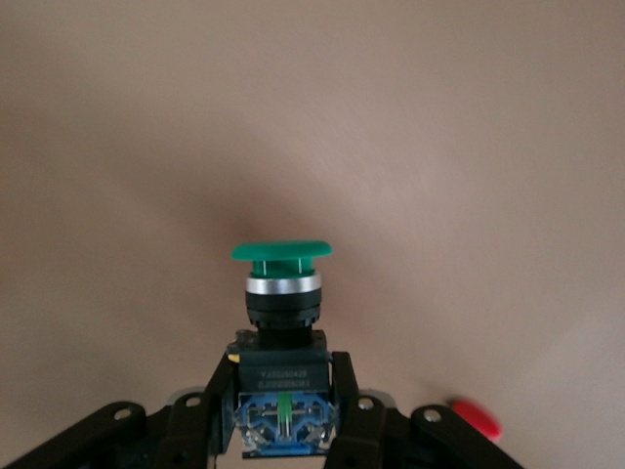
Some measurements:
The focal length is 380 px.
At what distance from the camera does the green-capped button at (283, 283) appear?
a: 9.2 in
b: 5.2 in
b
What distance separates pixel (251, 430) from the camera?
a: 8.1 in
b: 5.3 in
b
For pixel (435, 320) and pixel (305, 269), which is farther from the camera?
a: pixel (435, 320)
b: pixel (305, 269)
a
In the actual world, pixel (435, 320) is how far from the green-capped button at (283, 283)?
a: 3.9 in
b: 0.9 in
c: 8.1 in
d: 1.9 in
c
